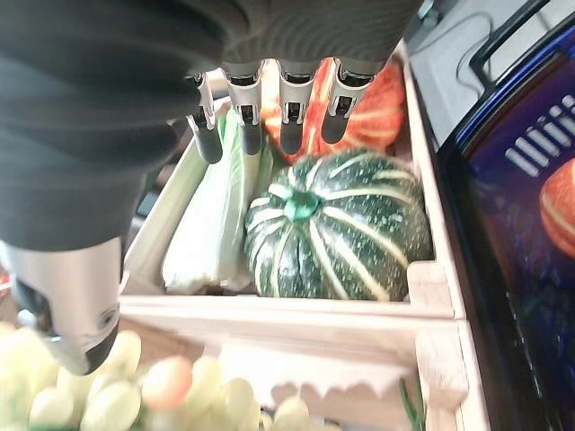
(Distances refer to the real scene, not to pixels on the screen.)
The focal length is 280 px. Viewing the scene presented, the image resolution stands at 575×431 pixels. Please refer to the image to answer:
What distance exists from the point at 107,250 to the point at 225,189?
11.64 inches

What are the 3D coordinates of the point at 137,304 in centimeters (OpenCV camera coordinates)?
(-14.8, 8.1, 30.8)

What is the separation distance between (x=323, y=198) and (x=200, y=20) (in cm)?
25.3

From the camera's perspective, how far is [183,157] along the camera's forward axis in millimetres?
426

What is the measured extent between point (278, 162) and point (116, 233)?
353mm

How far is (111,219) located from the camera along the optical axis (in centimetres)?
6.2

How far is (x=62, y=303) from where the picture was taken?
65 millimetres

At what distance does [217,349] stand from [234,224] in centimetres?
16.8

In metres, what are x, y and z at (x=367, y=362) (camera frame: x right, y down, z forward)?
(0.097, 0.138, 0.298)

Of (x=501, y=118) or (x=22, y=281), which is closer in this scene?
(x=22, y=281)

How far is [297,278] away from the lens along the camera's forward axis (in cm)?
27.4

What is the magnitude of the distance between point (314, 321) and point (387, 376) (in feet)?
0.442

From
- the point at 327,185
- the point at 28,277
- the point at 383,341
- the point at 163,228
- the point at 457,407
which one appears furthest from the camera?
the point at 163,228

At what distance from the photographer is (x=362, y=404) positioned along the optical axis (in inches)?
11.57

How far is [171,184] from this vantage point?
16.23 inches

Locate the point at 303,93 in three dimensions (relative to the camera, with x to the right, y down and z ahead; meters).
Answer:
(0.012, -0.056, 0.118)

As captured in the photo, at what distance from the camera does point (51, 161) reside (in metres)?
0.048

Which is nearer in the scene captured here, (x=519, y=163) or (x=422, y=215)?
(x=422, y=215)

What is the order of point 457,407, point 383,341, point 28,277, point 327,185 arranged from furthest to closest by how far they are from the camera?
point 327,185
point 383,341
point 457,407
point 28,277

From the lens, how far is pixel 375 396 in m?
0.293

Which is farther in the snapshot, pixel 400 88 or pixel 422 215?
pixel 400 88

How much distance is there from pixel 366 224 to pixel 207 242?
0.610 ft

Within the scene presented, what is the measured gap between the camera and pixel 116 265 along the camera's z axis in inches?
2.77
